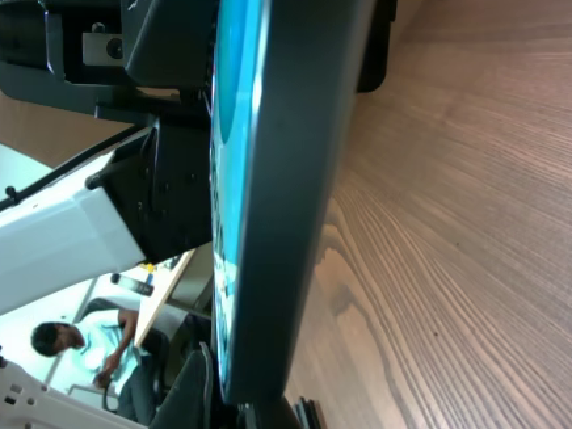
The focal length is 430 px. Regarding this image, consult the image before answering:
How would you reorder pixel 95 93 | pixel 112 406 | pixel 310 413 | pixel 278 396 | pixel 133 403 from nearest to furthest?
pixel 278 396, pixel 95 93, pixel 310 413, pixel 133 403, pixel 112 406

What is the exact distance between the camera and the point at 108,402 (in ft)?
8.487

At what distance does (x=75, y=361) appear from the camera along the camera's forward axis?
265.4cm

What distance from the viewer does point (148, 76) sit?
3.97 inches

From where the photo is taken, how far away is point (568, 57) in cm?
44.0

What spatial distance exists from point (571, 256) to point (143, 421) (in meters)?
2.404

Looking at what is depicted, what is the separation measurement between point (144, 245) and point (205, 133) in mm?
69

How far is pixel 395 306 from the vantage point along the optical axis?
0.494m

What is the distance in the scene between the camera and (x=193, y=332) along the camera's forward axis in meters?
2.515

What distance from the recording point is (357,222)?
63.5cm

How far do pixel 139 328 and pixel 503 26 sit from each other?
7.707 feet

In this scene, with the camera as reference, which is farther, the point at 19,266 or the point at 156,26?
the point at 19,266

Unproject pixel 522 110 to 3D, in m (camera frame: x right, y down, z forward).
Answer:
(0.234, -0.104, 0.459)

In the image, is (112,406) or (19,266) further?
(112,406)

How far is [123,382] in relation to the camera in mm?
2464

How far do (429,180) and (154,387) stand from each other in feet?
7.534

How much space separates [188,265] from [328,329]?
160.1 centimetres

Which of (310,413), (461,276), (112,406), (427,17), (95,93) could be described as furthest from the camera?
(112,406)

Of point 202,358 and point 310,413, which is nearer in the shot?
point 202,358

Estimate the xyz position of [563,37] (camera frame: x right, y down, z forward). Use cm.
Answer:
(27.0, -17.5, 45.7)

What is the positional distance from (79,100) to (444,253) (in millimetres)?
389

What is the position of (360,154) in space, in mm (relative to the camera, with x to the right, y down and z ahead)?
(118, -99, 719)

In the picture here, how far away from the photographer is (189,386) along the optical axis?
7.2 centimetres
